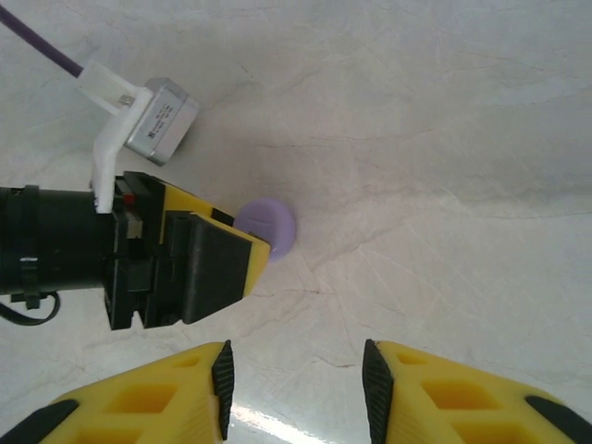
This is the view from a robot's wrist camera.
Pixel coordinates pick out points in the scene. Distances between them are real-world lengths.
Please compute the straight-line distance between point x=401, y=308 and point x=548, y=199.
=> 11.3 cm
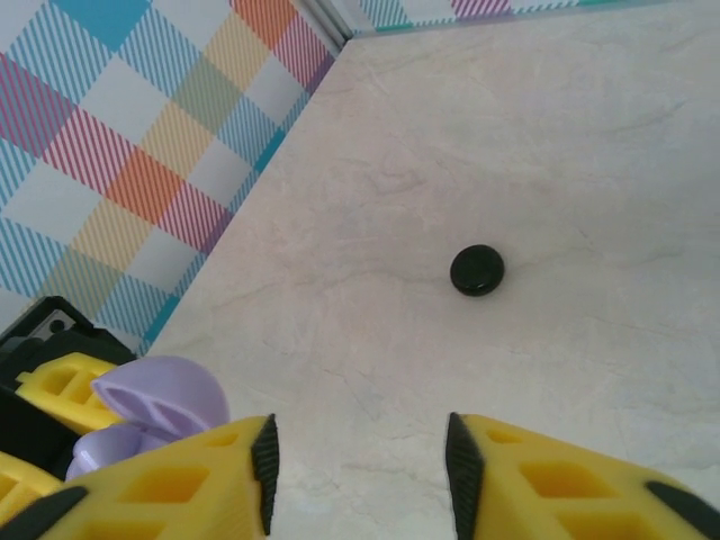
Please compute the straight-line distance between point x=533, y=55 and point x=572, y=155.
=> 16.0 cm
